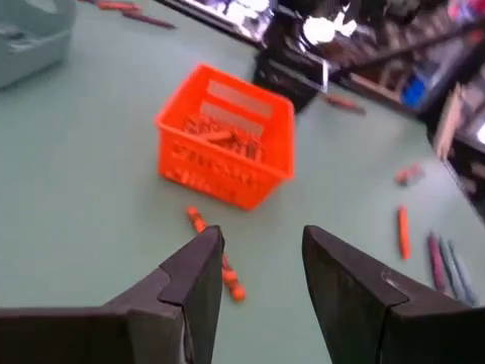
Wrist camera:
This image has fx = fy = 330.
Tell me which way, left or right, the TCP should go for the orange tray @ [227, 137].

left

